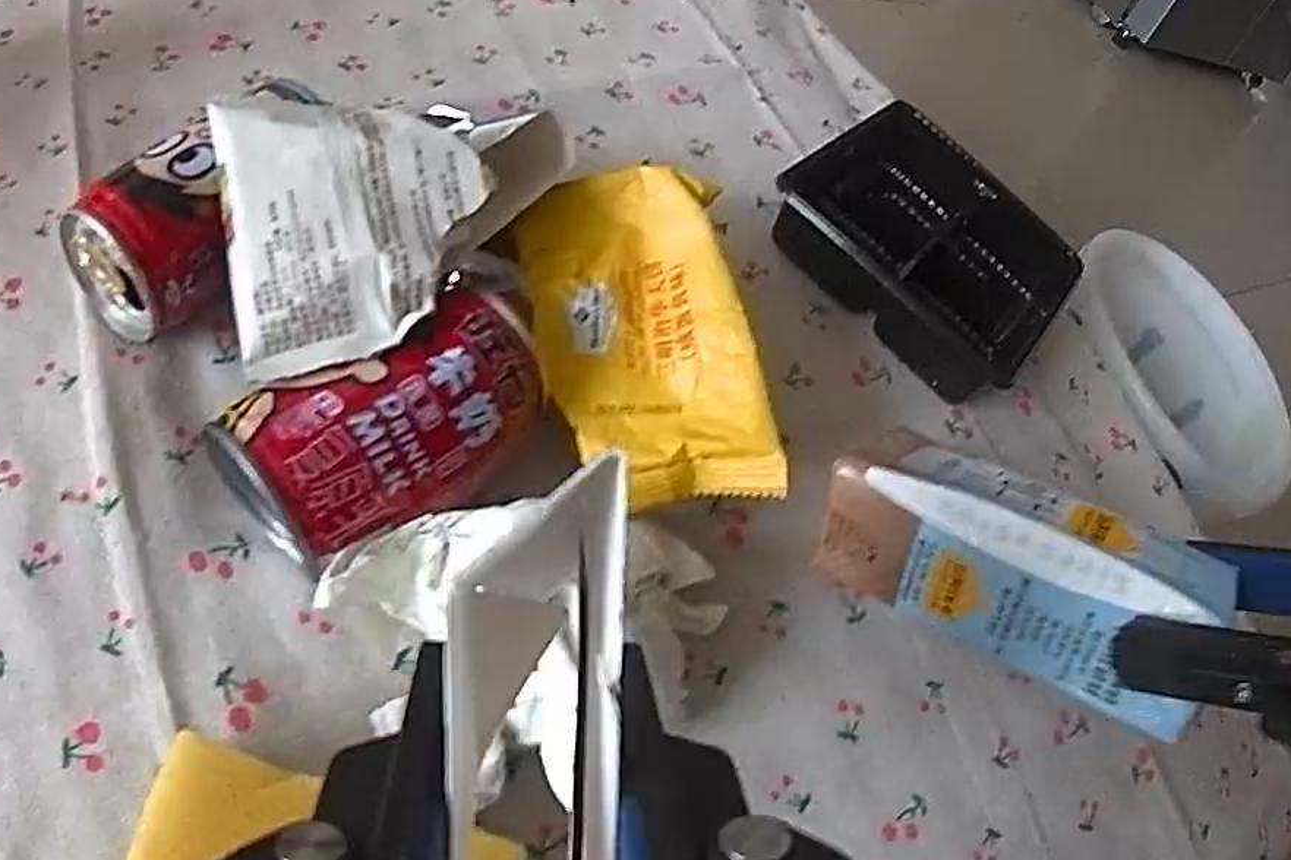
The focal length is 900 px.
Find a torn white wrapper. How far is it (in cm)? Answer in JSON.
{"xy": [332, 231], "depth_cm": 23.3}
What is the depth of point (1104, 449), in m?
0.341
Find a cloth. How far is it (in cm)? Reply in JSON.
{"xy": [883, 796], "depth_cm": 24.4}
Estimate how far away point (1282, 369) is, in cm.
97.3
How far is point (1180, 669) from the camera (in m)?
0.164
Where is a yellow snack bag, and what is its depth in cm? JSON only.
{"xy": [662, 334], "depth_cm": 26.6}
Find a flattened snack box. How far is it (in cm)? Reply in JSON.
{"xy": [533, 846], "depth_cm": 22.1}
